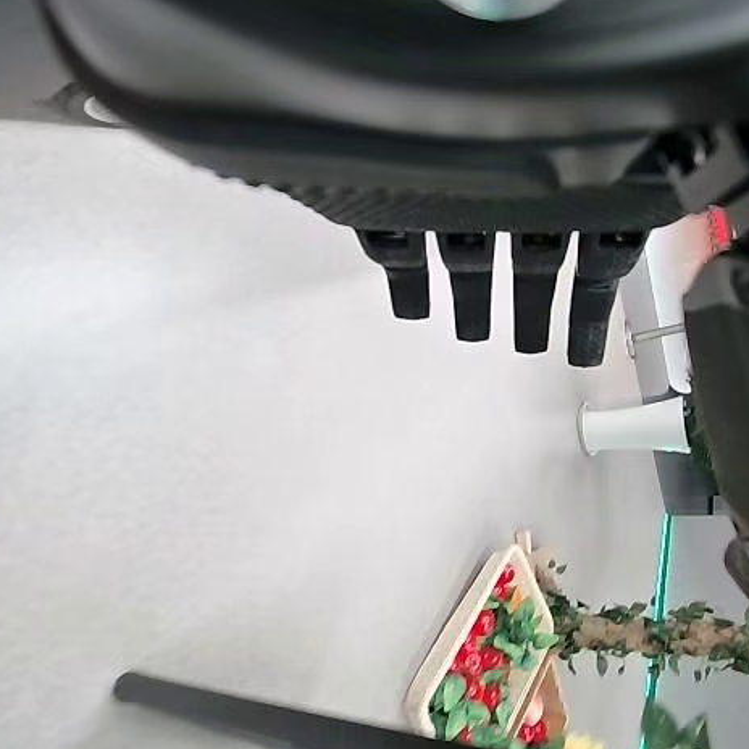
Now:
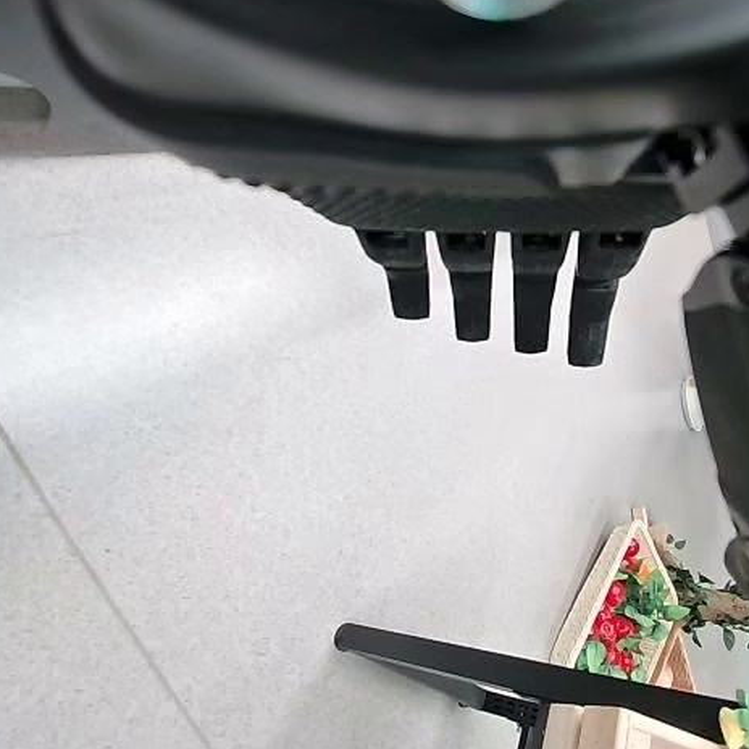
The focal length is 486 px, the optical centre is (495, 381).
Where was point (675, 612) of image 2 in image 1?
[545, 640]
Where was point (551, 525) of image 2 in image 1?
[421, 551]
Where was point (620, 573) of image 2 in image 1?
[491, 602]
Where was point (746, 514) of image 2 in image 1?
on the gripper
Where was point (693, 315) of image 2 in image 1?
on the gripper
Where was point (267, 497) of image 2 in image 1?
[27, 522]
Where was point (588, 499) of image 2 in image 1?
[468, 523]
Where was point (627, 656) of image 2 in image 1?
[493, 689]
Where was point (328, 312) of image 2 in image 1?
[144, 307]
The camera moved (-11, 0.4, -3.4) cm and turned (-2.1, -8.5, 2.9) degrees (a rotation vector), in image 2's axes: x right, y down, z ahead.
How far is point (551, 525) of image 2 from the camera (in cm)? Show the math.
In image 1: (421, 551)
Lens distortion: small
Without the rotation = (421, 551) rotated by (2.1, 8.5, -2.9) degrees = (502, 531)
Disparity in x = 502 − 551 = -49 px
Pixels from centre = 502 − 495 = 7 px
Depth = (focal length × move right − pixels from centre × move ahead) ÷ disparity = (486 × (-11) − 7 × (-3.4)) ÷ (-49) = (-5346 − (-23.8)) ÷ (-49) = -5322.2 ÷ (-49) = 108.6 cm
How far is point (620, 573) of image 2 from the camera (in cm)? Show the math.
In image 1: (491, 602)
Lens distortion: small
Without the rotation = (491, 602) rotated by (2.1, 8.5, -2.9) degrees = (574, 581)
Disparity in x = 574 − 620 = -46 px
Pixels from centre = 574 − 495 = 79 px
Depth = (focal length × move right − pixels from centre × move ahead) ÷ disparity = (486 × (-11) − 79 × (-3.4)) ÷ (-46) = (-5346 − (-268.6)) ÷ (-46) = -5077.4 ÷ (-46) = 110.4 cm
